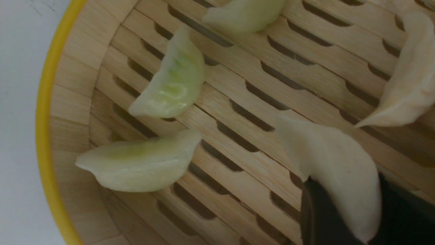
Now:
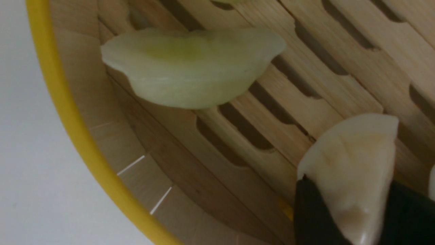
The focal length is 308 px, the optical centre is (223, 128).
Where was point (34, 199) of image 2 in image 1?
out of view
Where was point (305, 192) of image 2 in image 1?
on the gripper
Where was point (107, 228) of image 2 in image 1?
out of view
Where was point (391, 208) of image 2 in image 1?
on the gripper
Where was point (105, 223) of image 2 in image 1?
out of view
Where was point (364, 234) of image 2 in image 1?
moved
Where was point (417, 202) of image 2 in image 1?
on the gripper
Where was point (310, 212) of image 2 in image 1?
on the gripper
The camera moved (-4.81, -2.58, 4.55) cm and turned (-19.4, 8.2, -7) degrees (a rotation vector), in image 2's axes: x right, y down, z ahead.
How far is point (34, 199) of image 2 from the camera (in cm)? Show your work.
In image 1: out of view, so can't triangulate
Depth: about 17.2 cm
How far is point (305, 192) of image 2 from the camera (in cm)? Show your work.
In image 1: it moves with the camera, so can't triangulate
Depth: about 10.1 cm
